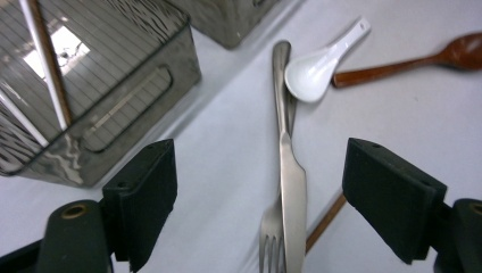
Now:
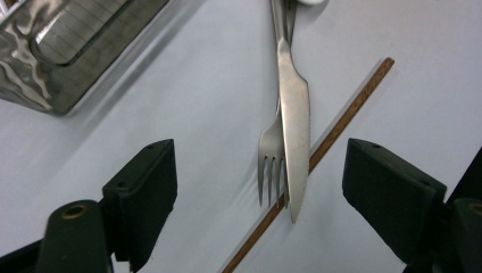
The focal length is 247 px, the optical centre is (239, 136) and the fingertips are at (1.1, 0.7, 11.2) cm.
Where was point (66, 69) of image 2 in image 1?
[101, 155]
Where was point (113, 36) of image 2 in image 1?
[142, 123]
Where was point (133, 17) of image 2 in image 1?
[159, 106]
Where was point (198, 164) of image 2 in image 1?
[206, 240]
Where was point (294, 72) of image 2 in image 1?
[294, 161]
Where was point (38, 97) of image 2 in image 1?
[75, 176]
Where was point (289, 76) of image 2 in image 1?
[289, 165]
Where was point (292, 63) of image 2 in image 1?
[292, 152]
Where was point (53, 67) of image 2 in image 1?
[91, 155]
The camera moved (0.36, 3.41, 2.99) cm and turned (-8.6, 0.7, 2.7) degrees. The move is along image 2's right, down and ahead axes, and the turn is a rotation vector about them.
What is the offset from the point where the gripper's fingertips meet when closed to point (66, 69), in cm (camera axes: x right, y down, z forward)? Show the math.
Same point in image 1: (101, 155)
Lens distortion: small
Corrected for the turn = (101, 155) rotated by (8.6, -0.7, -2.7) degrees = (98, 124)
Parallax in y = 124 - 69 = 55 px
Pixels from centre = 124 - 136 = -12 px
Depth = (focal length · move down - pixels from centre · move ahead) / parallax = (247 · 3.41 - (-12) · 2.99) / 55 = (842.27 - (-35.88)) / 55 = 878.15 / 55 = 16.0 cm
Right of the camera ≈ -11.4 cm
Down from the camera ≈ -4.3 cm
From the fingertips = (right, down, depth) - fingertips = (-11.4, -4.3, 16.0) - (1.1, 0.7, 11.2) = (-12.5, -5.0, 4.8) cm
Would closing now pinch that exact spot? no
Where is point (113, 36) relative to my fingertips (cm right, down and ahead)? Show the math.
Same point in image 1: (142, 123)
Lens distortion: small
Corrected for the turn = (142, 123) rotated by (8.6, -0.7, -2.7) degrees = (135, 90)
Parallax in y = 90 - 36 = 54 px
Pixels from centre = 90 - 136 = -46 px
Depth = (focal length · move down - pixels from centre · move ahead) / parallax = (247 · 3.41 - (-46) · 2.99) / 54 = (842.27 - (-137.54)) / 54 = 979.81 / 54 = 18.1 cm
Right of the camera ≈ -9.4 cm
Down from the camera ≈ -7.4 cm
From the fingertips = (right, down, depth) - fingertips = (-9.4, -7.4, 18.1) - (1.1, 0.7, 11.2) = (-10.5, -8.1, 6.9) cm
Would closing now pinch that exact spot? no
